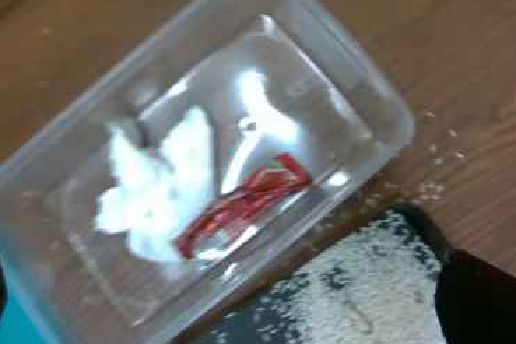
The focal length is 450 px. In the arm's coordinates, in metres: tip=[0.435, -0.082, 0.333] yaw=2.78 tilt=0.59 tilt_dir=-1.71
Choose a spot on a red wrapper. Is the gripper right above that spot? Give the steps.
Red wrapper: pixel (276, 181)
Going straight down, the gripper lands at: (270, 197)
Gap right in the picture ≈ 0.005 m
Gap up in the picture ≈ 0.016 m
Picture right, in the arm's axes = (cos(yaw), sin(yaw)) = (cos(2.78), sin(2.78)) = (-0.935, 0.354)
Picture up, in the arm's axes = (-sin(yaw), cos(yaw)) = (-0.354, -0.935)
Move = gap right × picture right + gap up × picture up = 0.005 × (-0.935, 0.354) + 0.016 × (-0.354, -0.935) = (-0.010, -0.013) m
Target = tip + move = (0.435, -0.082) + (-0.010, -0.013) = (0.425, -0.095) m
Distance to move = √((-0.010)² + (-0.013)²) = 0.016 m
Lined up (within 0.02 m)? 0.016 < 0.02, so yes
